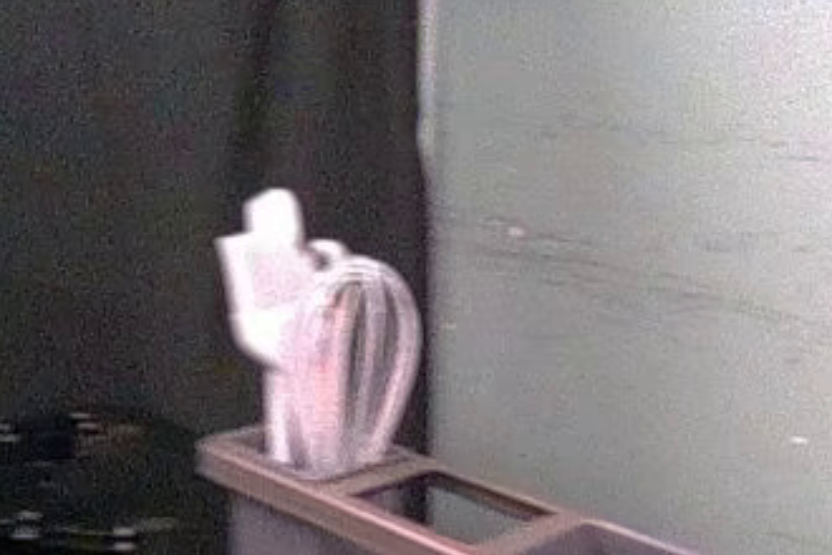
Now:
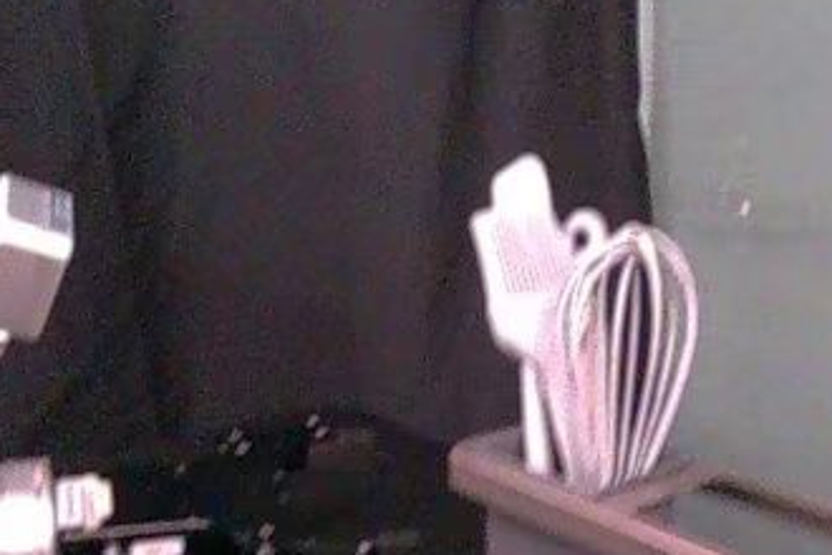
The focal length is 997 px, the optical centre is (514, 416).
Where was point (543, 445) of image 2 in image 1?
[285, 440]
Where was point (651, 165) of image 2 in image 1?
[430, 188]
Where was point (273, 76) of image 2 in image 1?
[56, 77]
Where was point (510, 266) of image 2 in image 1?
[262, 281]
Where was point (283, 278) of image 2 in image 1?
[62, 276]
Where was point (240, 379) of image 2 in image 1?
[13, 375]
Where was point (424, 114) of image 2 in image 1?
[211, 124]
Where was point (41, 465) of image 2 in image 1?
out of view
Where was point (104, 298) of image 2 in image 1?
out of view
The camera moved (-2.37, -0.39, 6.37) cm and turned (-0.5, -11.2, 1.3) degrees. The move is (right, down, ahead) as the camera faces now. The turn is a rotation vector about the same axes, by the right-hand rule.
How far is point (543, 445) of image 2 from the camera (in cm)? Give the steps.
Match in image 1: (285, 440)
Lens distortion: small
With the camera's turn undone = (285, 440) rotated by (0.5, 11.2, -1.3) degrees = (484, 434)
Parallax in x = 484 - 543 = -59 px
Pixels from centre = 484 - 514 = -30 px
Depth = (focal length × move right - pixels from centre × move ahead) / parallax = (997 × (-2.37) - (-30) × 6.37) / (-59) = (-2362.89 - (-191.1)) / (-59) = -2171.79 / (-59) = 36.8 cm
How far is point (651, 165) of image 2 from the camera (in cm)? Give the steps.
Match in image 1: (430, 188)
Lens distortion: small
With the camera's turn undone = (430, 188) rotated by (0.5, 11.2, -1.3) degrees = (620, 178)
Parallax in x = 620 - 651 = -31 px
Pixels from centre = 620 - 514 = 106 px
Depth = (focal length × move right - pixels from centre × move ahead) / parallax = (997 × (-2.37) - 106 × 6.37) / (-31) = (-2362.89 - 675.22) / (-31) = -3038.11 / (-31) = 98.0 cm
